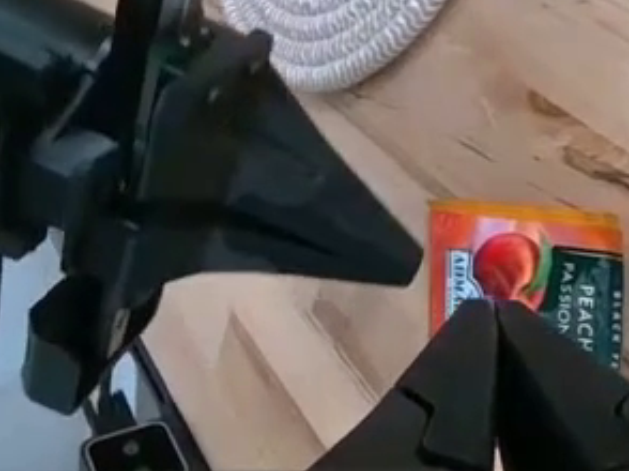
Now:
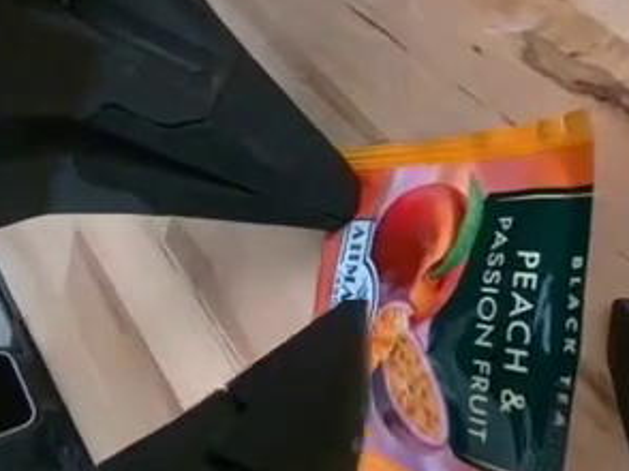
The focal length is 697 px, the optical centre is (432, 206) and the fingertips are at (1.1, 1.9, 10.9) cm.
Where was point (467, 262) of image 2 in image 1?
[546, 287]
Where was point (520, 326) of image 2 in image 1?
[586, 326]
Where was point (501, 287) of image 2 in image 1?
[571, 305]
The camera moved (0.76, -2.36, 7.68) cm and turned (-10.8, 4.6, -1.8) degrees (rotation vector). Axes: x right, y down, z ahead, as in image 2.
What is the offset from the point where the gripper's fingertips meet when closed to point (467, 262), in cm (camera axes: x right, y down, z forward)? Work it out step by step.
Match in image 1: (546, 287)
Lens distortion: small
Corrected for the turn = (546, 287) rotated by (10.8, -4.6, 1.8) degrees = (488, 158)
Disparity in y = 158 - 262 = -104 px
Pixels from centre = 158 - 206 = -48 px
Depth = (focal length × move down - pixels from centre × move ahead) / disparity = (697 × (-2.36) - (-48) × 7.68) / (-104) = (-1644.92 - (-368.64)) / (-104) = -1276.28 / (-104) = 12.3 cm
Right of the camera = (x - centre x) × depth / focal length = (467 - 432) × 12.3 / 697 = 0.6 cm
Down from the camera = (y - centre y) × depth / focal length = (262 - 206) × 12.3 / 697 = 1.0 cm
Offset = (right, down, depth) - fingertips = (0.6, 1.0, 12.3) - (1.1, 1.9, 10.9) = (-0.5, -0.9, 1.4) cm
Between the fingers? no
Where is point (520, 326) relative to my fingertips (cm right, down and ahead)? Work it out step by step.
Match in image 1: (586, 326)
Lens distortion: small
Corrected for the turn = (586, 326) rotated by (10.8, -4.6, 1.8) degrees = (525, 196)
Disparity in y = 196 - 326 = -130 px
Pixels from centre = 196 - 206 = -10 px
Depth = (focal length × move down - pixels from centre × move ahead) / disparity = (697 × (-2.36) - (-10) × 7.68) / (-130) = (-1644.92 - (-76.8)) / (-130) = -1568.12 / (-130) = 12.1 cm
Right of the camera = (x - centre x) × depth / focal length = (520 - 432) × 12.1 / 697 = 1.5 cm
Down from the camera = (y - centre y) × depth / focal length = (326 - 206) × 12.1 / 697 = 2.1 cm
Offset = (right, down, depth) - fingertips = (1.5, 2.1, 12.1) - (1.1, 1.9, 10.9) = (0.4, 0.2, 1.2) cm
Between the fingers? maybe
